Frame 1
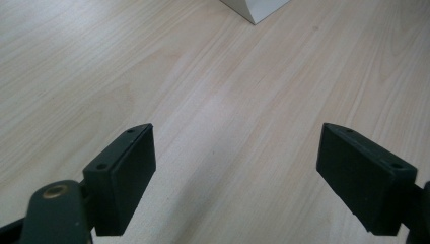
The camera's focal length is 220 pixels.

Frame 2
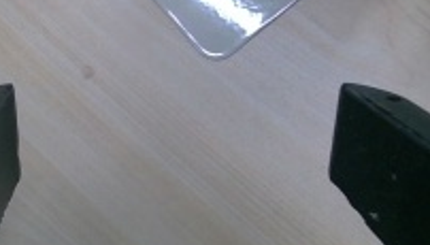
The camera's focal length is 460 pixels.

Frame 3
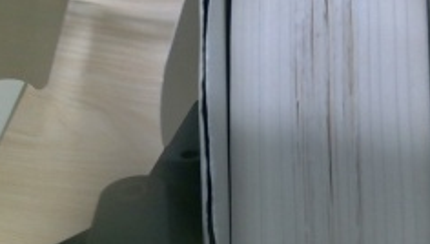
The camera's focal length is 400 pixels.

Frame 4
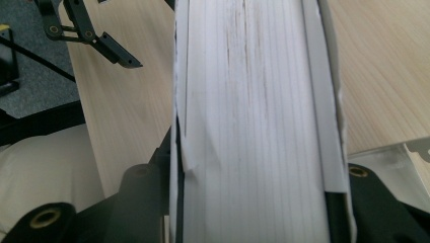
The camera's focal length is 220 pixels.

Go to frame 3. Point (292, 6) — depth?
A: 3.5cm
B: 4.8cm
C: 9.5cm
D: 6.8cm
D
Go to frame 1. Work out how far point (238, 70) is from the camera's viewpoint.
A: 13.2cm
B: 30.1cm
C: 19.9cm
C
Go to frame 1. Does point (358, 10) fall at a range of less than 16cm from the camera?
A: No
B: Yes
A
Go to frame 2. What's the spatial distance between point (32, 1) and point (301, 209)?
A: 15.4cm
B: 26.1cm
A
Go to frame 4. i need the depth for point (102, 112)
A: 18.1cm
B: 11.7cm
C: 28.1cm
C
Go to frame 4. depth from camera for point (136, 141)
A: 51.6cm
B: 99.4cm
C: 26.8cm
C
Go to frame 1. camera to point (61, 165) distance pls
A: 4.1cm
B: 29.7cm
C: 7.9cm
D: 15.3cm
D
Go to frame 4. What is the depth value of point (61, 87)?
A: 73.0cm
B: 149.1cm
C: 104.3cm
C
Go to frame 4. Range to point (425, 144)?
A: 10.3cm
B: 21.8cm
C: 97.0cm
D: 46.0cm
B
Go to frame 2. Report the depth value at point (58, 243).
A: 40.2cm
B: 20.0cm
B
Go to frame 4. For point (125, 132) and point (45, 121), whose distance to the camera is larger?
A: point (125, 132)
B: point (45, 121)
B
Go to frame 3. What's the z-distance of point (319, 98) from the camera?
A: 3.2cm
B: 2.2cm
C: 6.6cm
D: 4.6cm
C
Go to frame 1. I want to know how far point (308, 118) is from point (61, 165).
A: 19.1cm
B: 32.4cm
A
